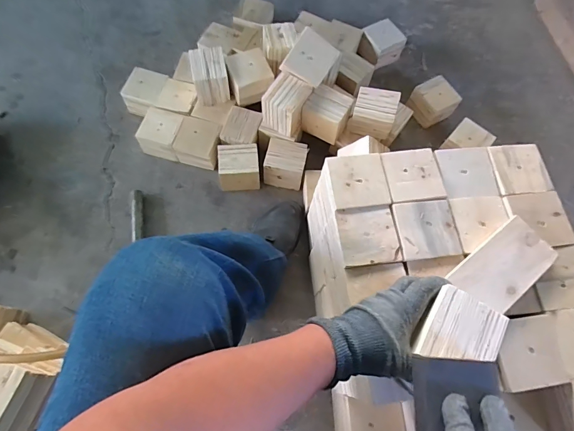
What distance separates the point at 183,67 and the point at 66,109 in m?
0.37

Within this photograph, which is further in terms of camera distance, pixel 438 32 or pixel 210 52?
pixel 438 32

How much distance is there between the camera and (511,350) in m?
0.50

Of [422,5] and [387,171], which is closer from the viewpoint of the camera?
[387,171]

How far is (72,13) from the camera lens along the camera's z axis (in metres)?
1.25

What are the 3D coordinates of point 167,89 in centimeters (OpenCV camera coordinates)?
(-31.3, -33.0, 95.4)

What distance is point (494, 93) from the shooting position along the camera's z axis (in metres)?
1.08

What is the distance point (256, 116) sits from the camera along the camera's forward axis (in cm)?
89.9

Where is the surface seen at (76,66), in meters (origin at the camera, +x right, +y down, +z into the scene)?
(-0.620, -0.437, 1.073)

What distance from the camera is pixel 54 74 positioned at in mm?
1074

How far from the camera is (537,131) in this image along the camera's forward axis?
3.318 ft

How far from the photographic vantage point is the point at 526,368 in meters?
0.50

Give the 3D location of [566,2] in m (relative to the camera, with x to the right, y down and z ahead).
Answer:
(0.870, -0.664, 1.137)

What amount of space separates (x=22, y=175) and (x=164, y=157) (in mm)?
385

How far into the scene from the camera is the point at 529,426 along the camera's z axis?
1.787ft

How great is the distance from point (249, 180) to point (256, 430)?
24.74 inches

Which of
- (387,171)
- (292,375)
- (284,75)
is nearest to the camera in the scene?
(292,375)

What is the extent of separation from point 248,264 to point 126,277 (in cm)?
27.3

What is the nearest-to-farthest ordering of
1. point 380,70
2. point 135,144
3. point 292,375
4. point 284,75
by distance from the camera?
point 292,375, point 284,75, point 135,144, point 380,70

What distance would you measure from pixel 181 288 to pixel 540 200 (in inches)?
22.74

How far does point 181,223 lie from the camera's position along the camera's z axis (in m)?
0.89

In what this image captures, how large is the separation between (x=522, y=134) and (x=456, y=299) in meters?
0.81

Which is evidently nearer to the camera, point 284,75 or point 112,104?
point 284,75
